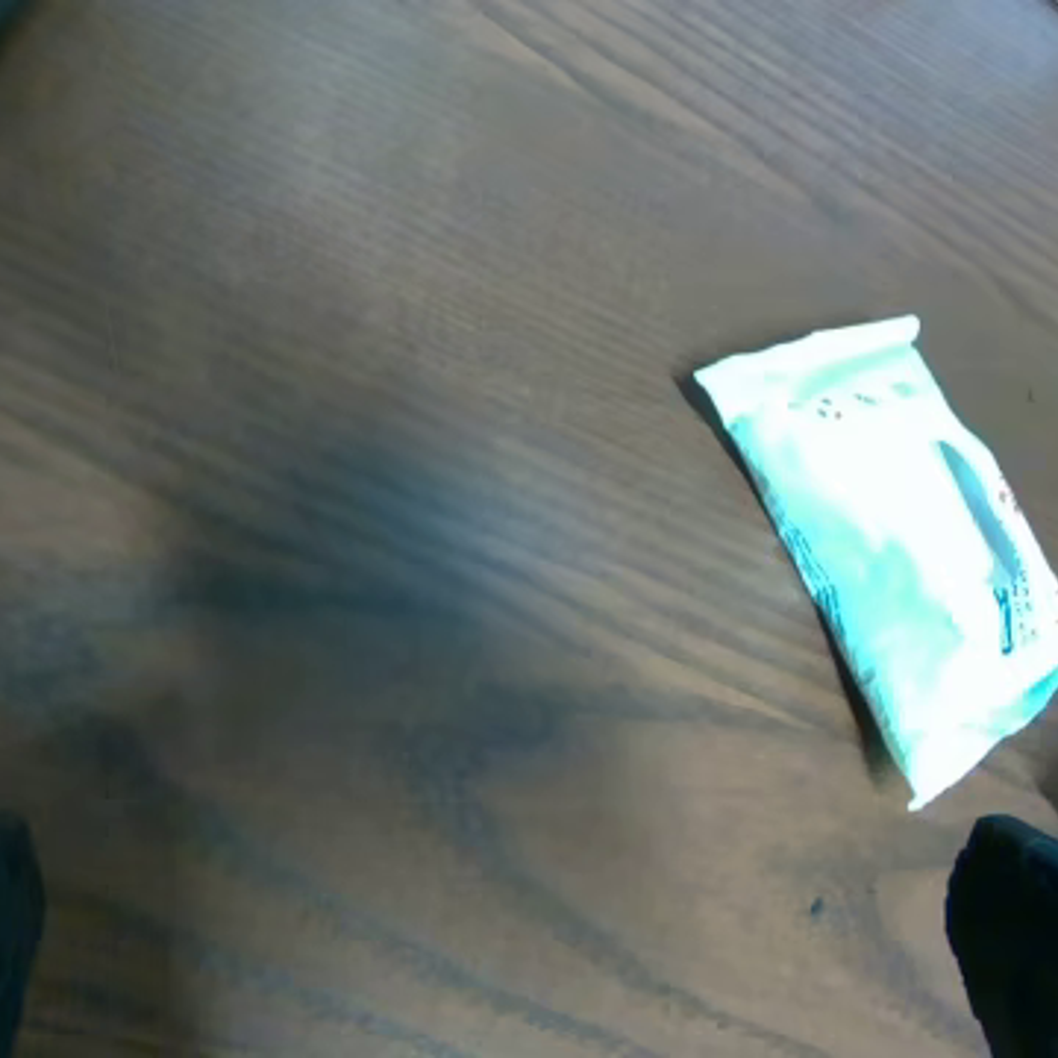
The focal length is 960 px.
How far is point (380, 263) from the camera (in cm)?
24.0
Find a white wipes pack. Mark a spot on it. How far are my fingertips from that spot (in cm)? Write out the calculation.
Where the fingertips would meet: at (478, 869), depth: about 9.5 cm
White wipes pack: at (897, 515), depth: about 24.5 cm
Ahead = object depth - fingertip depth = 24.5 - 9.5 = 15.0 cm
Right of the fingertips: about 10.6 cm
Down from the fingertips: about -3.8 cm
Total distance = sqrt(ahead^2 + right^2 + down^2) = sqrt(15.0^2 + 10.6^2 + (-3.8)^2) = 18.8 cm
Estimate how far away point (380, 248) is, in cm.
24.2
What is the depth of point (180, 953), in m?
0.173
